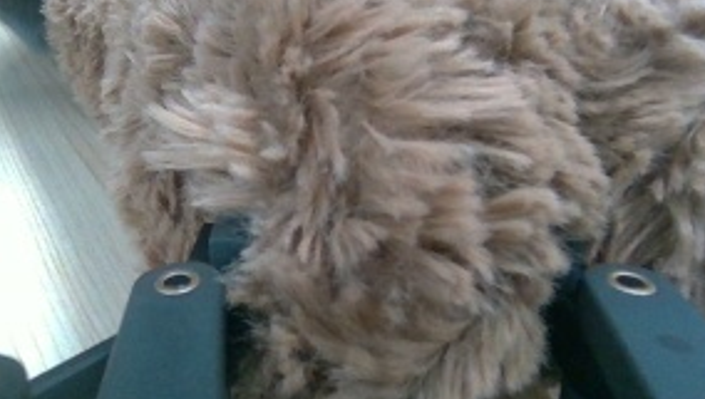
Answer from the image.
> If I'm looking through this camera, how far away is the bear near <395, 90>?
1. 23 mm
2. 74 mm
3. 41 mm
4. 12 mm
2
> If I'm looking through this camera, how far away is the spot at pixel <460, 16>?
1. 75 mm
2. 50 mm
1
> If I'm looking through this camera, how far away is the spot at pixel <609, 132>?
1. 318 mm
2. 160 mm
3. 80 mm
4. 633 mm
3
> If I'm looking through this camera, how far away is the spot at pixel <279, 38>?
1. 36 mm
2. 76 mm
2
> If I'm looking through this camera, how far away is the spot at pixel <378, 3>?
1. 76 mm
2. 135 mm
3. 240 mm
1
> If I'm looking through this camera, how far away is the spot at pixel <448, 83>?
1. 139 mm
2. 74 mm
2
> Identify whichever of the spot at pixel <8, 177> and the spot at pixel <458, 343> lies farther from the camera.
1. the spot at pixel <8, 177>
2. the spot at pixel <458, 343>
1
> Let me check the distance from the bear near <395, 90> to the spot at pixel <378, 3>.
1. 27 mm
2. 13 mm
2
